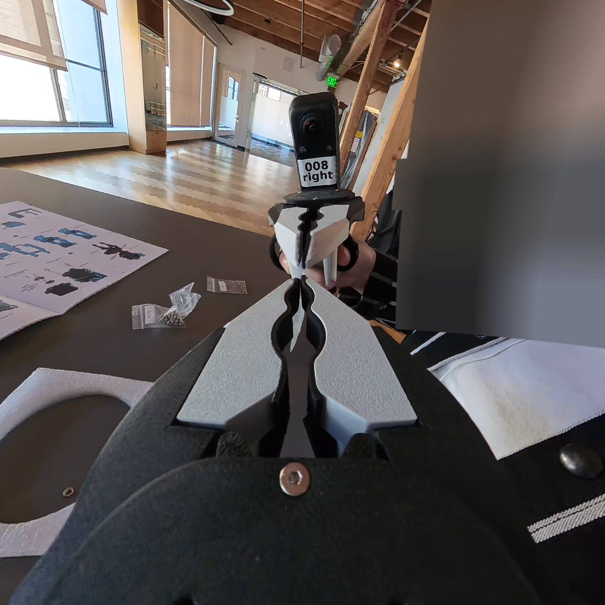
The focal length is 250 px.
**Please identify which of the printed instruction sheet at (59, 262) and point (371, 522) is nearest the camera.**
Point (371, 522).

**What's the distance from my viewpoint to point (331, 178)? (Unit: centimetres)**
Approx. 27.0 cm.

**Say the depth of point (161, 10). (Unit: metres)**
Approx. 4.711 m.

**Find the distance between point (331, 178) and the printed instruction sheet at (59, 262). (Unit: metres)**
Approx. 0.394 m.

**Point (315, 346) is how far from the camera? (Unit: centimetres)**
Approx. 10.8 cm.

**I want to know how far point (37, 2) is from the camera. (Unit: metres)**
Approx. 3.181 m.

